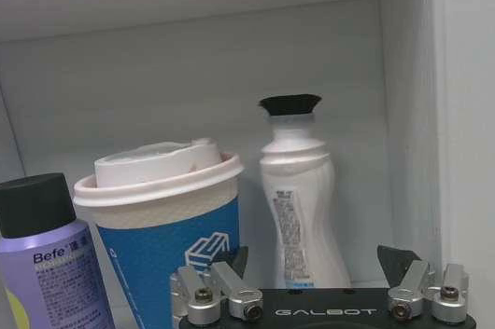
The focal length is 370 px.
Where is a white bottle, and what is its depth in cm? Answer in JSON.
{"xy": [300, 200], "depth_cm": 20.6}
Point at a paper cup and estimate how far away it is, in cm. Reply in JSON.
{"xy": [161, 242], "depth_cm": 17.7}
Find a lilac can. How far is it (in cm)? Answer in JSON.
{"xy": [53, 284], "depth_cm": 18.8}
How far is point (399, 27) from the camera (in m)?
0.201
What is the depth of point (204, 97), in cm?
25.7
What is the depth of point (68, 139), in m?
0.262
